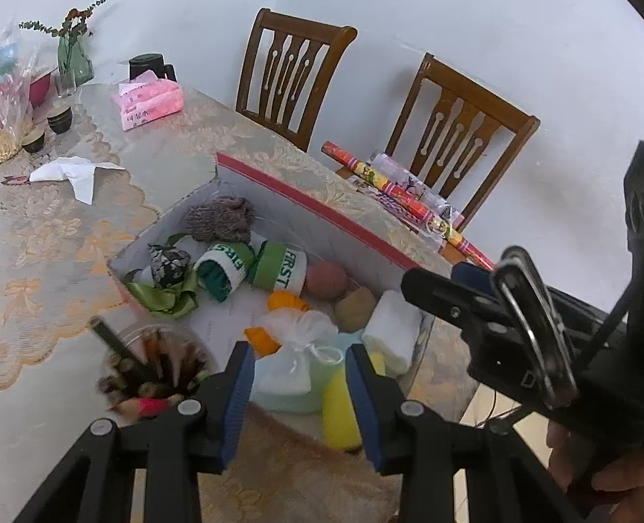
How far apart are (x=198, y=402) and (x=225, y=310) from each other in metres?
0.21

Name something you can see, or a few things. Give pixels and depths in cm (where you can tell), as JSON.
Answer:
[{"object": "green ribbon", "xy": [163, 294], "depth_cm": 25.4}, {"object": "pink ball", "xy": [326, 280], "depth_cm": 29.2}, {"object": "brown ball", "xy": [355, 308], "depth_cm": 27.6}, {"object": "white mesh bag", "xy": [295, 345]}, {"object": "open cardboard box", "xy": [300, 194], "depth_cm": 27.5}]

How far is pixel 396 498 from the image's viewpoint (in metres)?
0.20

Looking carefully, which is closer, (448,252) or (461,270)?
(461,270)

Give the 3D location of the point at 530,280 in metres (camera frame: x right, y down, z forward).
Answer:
(0.058, 0.004, 0.068)

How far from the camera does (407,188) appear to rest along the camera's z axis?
0.92m

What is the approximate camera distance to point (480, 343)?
3.51 inches

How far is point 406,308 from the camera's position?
27.0cm

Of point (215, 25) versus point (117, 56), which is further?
point (215, 25)

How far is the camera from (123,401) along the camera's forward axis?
9.0 cm

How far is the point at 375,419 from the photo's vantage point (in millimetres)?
77

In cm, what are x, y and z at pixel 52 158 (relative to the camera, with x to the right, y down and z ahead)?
(-49.9, -20.5, 36.7)

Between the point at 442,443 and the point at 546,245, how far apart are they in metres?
1.11

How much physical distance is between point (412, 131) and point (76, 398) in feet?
3.49

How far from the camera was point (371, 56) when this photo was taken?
3.088 ft

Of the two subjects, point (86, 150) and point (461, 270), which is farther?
point (86, 150)

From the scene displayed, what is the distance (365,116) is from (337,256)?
1.00m

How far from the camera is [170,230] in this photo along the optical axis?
0.29 meters
